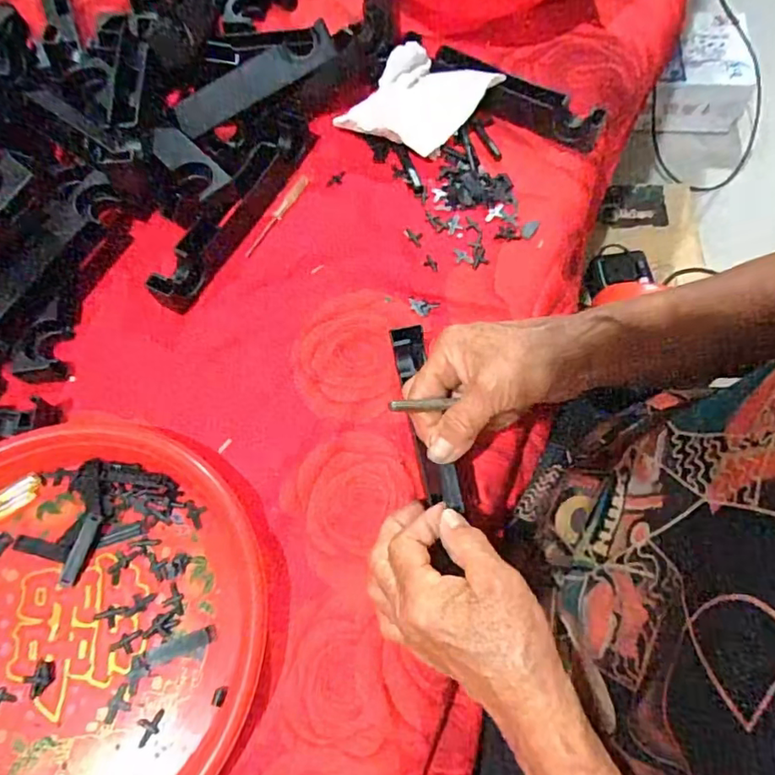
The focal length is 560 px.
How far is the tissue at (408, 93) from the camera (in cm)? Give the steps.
Opposite edges: (333, 123), (505, 76)
Physical size ≈ 15.3 cm
Size in the image = √((505 − 333)² + (123 − 76)²) = 178 px
Depth = focal length × physical size ÷ size in the image = 560 × 15.3 ÷ 178 = 48.1 cm
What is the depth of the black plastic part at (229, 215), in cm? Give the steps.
Opposite edges: (301, 116), (162, 304)
Physical size ≈ 19.0 cm
Size in the image = √((301 − 162)² + (304 − 116)²) = 234 px
Depth = focal length × physical size ÷ size in the image = 560 × 19.0 ÷ 234 = 45.5 cm
